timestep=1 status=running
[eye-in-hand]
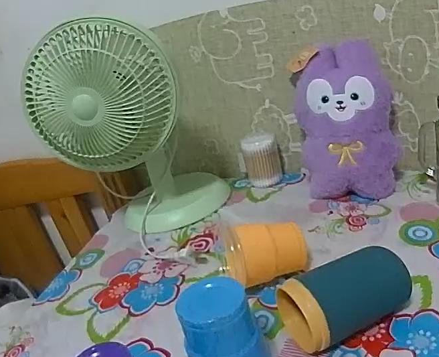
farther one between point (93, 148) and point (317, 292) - point (93, 148)
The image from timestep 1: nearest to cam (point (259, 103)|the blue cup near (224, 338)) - the blue cup near (224, 338)
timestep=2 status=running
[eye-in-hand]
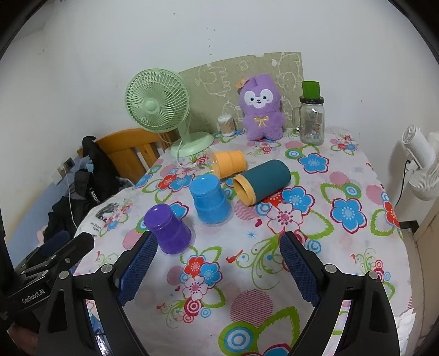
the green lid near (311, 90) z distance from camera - 14 in
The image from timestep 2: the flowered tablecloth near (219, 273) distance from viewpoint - 9 in
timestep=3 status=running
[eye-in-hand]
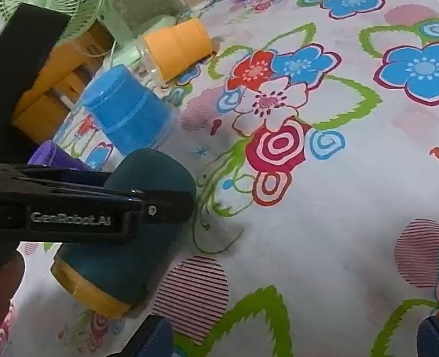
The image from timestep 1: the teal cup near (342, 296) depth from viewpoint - 12 in
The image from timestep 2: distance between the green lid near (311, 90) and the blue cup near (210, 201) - 15 in
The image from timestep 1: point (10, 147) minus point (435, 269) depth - 19 in
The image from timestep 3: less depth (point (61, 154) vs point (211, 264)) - point (211, 264)
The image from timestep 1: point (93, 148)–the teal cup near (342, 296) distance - 15 in
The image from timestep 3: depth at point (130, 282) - 8 in
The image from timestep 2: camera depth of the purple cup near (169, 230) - 10 in
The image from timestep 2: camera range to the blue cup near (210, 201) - 11 in
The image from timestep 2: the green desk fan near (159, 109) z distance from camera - 17 in
